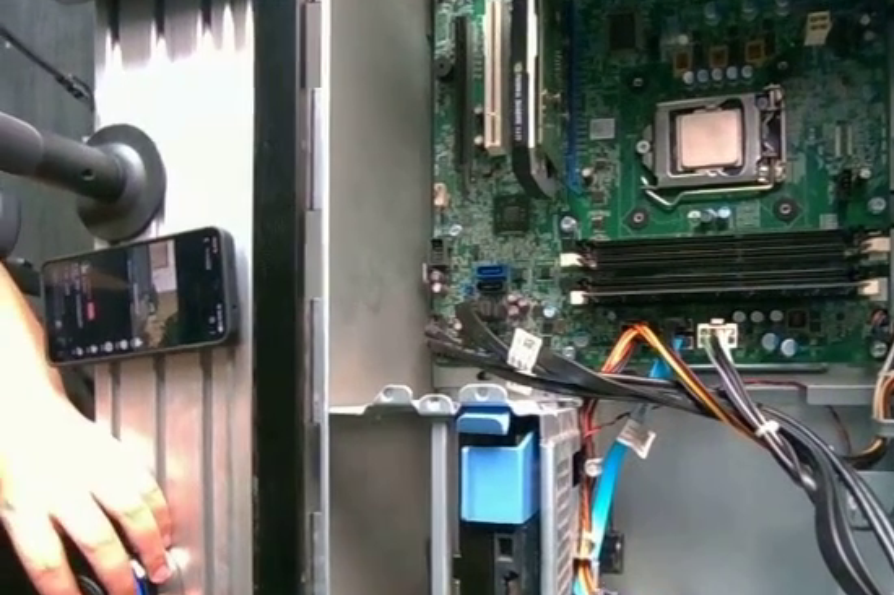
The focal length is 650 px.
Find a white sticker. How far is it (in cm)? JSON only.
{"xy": [525, 348], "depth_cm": 29.3}
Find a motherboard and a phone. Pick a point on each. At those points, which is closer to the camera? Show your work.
Motherboard: pixel (662, 153), depth ≈ 34.4 cm
Phone: pixel (156, 296), depth ≈ 43.7 cm
Compare the depths: 34.4 < 43.7
Closer to the camera: motherboard
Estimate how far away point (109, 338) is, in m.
0.449
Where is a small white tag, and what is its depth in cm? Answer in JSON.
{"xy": [637, 438], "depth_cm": 31.2}
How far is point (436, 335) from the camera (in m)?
0.355
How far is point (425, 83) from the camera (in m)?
0.376
